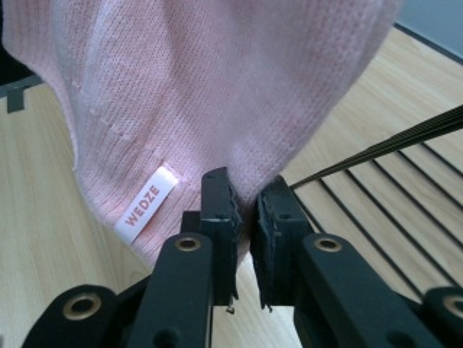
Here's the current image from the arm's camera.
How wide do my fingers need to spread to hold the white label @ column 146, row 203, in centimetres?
1.2 centimetres

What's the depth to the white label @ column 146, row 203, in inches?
6.0 inches

